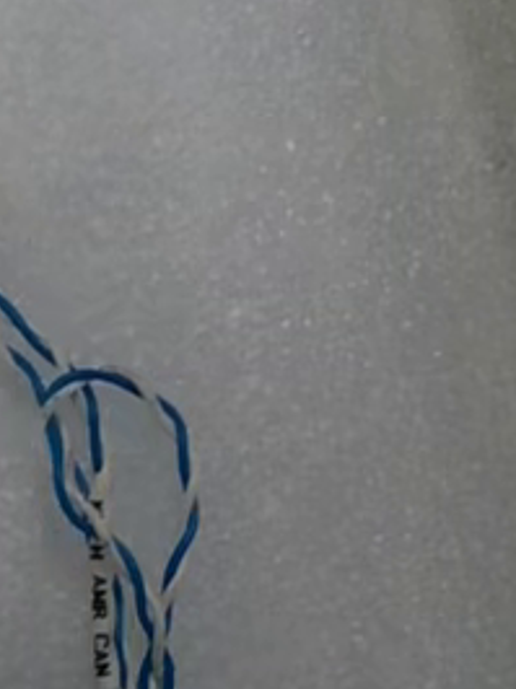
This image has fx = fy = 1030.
Is the separation between pixel 325,84 and the camera under 30 centimeters? Return JSON. Answer: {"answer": true}
Is the separation between pixel 63,534 and the camera under 20 centimeters? Return JSON. Answer: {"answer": true}
Is the separation between pixel 291,648 and the camera under 23 centimeters? Return JSON. Answer: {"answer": true}
Is the separation between pixel 162,620 and the camera under 20 centimeters? Return JSON. Answer: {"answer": true}
Is the separation between pixel 512,330 and the camera under 25 centimeters? Return JSON. Answer: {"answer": true}
Is the separation between pixel 136,185 and the camera under 8.4 centimeters? Return JSON. Answer: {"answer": false}
